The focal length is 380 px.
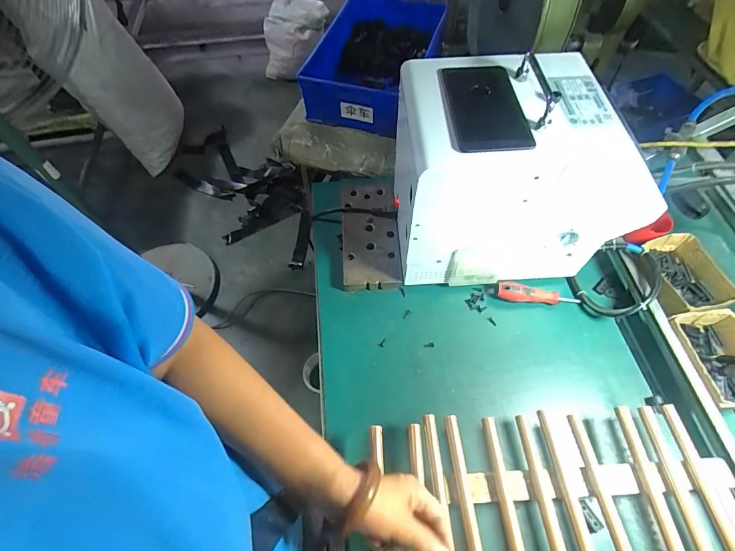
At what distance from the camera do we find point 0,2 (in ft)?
4.985

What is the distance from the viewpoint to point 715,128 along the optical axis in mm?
627

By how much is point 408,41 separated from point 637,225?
4.322ft

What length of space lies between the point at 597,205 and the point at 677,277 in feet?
0.988

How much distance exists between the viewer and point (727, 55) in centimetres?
101.9

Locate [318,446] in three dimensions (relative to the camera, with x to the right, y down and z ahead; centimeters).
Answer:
(-4.9, 17.0, 37.7)

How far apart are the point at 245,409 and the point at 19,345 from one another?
230mm

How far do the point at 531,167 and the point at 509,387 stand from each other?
1.109 ft

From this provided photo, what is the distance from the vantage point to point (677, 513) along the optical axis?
1.498ft

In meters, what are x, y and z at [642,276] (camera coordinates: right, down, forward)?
(0.453, 0.001, 0.625)

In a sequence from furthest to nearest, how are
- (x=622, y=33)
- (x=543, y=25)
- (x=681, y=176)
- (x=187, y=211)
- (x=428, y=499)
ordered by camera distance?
(x=187, y=211) → (x=622, y=33) → (x=543, y=25) → (x=681, y=176) → (x=428, y=499)

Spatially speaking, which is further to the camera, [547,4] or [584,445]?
[547,4]

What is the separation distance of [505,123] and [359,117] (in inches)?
34.11

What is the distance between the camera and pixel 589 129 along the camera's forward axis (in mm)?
458

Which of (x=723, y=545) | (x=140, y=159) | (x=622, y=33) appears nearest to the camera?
(x=723, y=545)

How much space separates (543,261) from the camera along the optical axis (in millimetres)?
619

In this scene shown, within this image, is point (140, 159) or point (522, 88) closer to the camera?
point (522, 88)

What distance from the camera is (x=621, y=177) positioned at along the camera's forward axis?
47.4 centimetres

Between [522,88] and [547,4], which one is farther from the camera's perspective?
[547,4]

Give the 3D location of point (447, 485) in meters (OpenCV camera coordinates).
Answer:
(0.099, 0.262, 0.471)

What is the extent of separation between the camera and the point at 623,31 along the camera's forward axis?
89.1 centimetres

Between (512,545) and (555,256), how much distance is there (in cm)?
40.3

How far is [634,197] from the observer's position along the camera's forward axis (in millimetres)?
497
